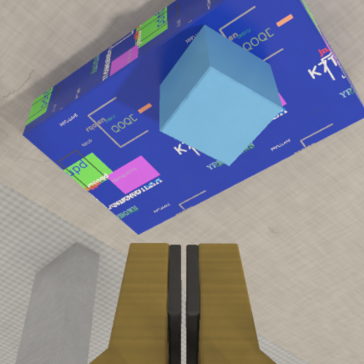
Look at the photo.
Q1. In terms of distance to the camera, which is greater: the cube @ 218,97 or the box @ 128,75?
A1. the box

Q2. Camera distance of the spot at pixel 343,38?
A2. ~211 mm

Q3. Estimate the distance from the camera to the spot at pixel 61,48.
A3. ~210 mm

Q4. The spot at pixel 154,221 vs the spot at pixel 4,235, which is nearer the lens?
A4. the spot at pixel 154,221

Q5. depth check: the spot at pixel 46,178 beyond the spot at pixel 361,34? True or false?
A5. true

